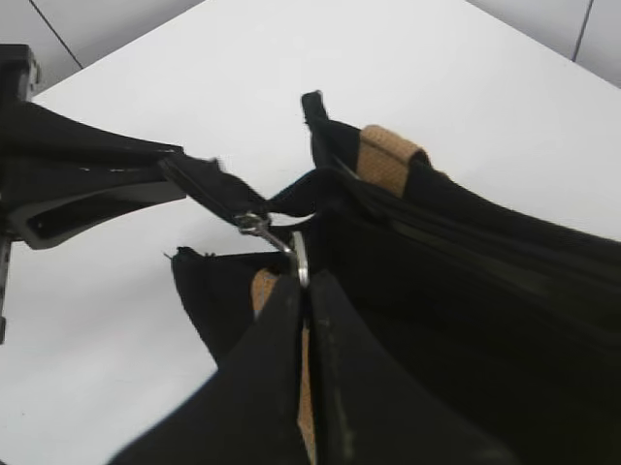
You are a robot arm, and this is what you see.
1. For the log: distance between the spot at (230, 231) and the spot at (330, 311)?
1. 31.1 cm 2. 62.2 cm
1
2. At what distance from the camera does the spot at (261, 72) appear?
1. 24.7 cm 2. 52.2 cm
2
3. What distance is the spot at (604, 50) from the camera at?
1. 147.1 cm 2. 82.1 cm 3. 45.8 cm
3
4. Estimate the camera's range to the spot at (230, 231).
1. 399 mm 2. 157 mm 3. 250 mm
1
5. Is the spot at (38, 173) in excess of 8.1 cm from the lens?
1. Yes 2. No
1
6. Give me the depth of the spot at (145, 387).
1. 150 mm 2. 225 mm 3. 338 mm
3
